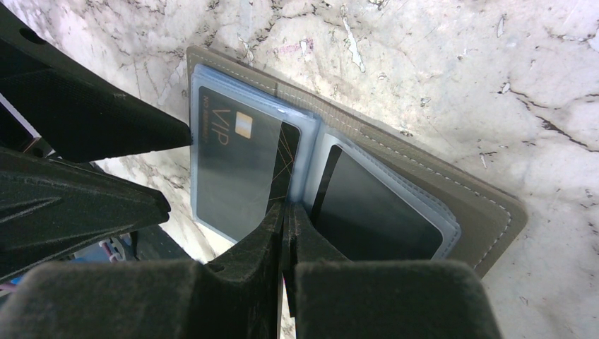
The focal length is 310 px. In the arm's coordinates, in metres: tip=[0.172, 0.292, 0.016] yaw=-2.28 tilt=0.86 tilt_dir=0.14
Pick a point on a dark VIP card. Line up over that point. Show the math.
Dark VIP card: at (241, 170)
Where the gripper would land: (297, 204)
Offset right in the image ~ -0.023 m
Offset up in the image ~ 0.017 m
Image right, in the arm's axes = (cos(yaw), sin(yaw)) = (cos(-2.28), sin(-2.28)) = (-0.651, -0.759)
Image up, in the arm's axes = (-sin(yaw), cos(yaw)) = (0.759, -0.651)
Move = offset right * image right + offset up * image up = -0.023 * (-0.651, -0.759) + 0.017 * (0.759, -0.651) = (0.028, 0.006) m
New position = tip + move = (0.172, 0.292) + (0.028, 0.006) = (0.200, 0.298) m
Distance to move = sqrt(0.028**2 + 0.006**2) = 0.029 m
Lined up to begin with (within 0.02 m)? 0.029 >= 0.02, so no
